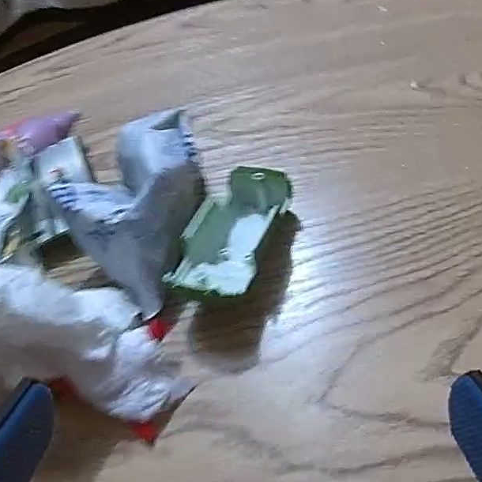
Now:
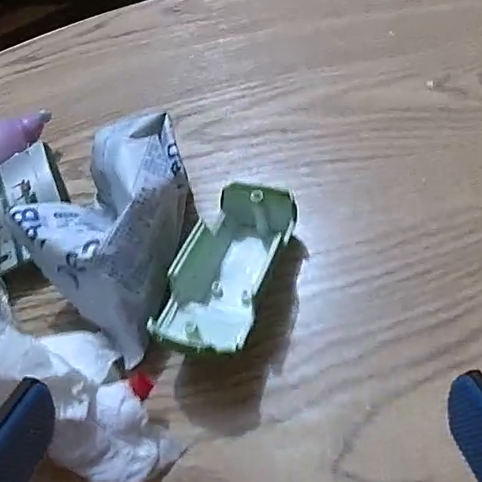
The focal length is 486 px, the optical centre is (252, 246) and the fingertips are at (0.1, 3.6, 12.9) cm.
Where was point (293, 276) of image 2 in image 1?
[288, 244]
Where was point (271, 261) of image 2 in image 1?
[270, 228]
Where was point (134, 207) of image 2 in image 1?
[156, 182]
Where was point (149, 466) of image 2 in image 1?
[162, 399]
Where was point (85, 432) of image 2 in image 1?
[107, 369]
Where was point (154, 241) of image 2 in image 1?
[171, 211]
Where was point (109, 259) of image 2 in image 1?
[134, 223]
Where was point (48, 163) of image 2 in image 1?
[79, 153]
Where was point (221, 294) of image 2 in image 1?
[228, 258]
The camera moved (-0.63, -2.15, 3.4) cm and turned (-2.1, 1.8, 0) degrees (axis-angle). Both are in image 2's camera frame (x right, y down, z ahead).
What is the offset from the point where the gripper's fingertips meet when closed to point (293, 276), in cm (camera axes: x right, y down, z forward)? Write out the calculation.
In image 1: (288, 244)
Lens distortion: small
With the camera's turn undone = (288, 244) rotated by (2.1, -1.8, 0) degrees = (273, 226)
Disparity in y = 226 - 276 = -50 px
Pixels from centre = 226 - 246 = -20 px
Depth = (focal length × move down - pixels from centre × move ahead) / disparity = (486 × (-2.15) - (-20) × 3.4) / (-50) = (-1044.9 - (-68)) / (-50) = -976.9 / (-50) = 19.5 cm
Right of the camera = (x - centre x) × depth / focal length = (293 - 252) × 19.5 / 486 = 1.6 cm
Down from the camera = (y - centre y) × depth / focal length = (276 - 246) × 19.5 / 486 = 1.2 cm
From the fingertips = (right, down, depth) - fingertips = (1.6, 1.2, 19.5) - (0.1, 3.6, 12.9) = (1.5, -2.4, 6.6) cm
Between the fingers? no
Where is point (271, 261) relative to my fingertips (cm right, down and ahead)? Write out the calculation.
In image 1: (270, 228)
Lens distortion: small
With the camera's turn undone = (270, 228) rotated by (2.1, -1.8, 0) degrees = (255, 210)
Disparity in y = 210 - 261 = -51 px
Pixels from centre = 210 - 246 = -36 px
Depth = (focal length × move down - pixels from centre × move ahead) / disparity = (486 × (-2.15) - (-36) × 3.4) / (-51) = (-1044.9 - (-122.4)) / (-51) = -922.5 / (-51) = 18.1 cm
Right of the camera = (x - centre x) × depth / focal length = (271 - 252) × 18.1 / 486 = 0.7 cm
Down from the camera = (y - centre y) × depth / focal length = (261 - 246) × 18.1 / 486 = 0.6 cm
From the fingertips = (right, down, depth) - fingertips = (0.7, 0.6, 18.1) - (0.1, 3.6, 12.9) = (0.6, -3.0, 5.2) cm
Between the fingers? no
